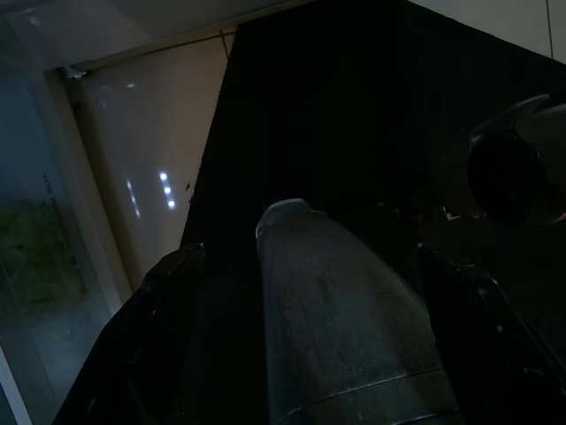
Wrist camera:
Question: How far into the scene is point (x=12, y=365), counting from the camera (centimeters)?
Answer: It's about 33 centimeters away.

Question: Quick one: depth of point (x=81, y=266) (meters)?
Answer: I'd say 0.49 meters.

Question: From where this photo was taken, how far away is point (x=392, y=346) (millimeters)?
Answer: Maybe 111 millimeters.

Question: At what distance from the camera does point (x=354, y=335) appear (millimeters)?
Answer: About 116 millimeters from the camera.

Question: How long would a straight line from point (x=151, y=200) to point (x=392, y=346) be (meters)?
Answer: Roughly 0.55 meters.

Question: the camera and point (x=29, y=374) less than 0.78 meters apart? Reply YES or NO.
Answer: YES.

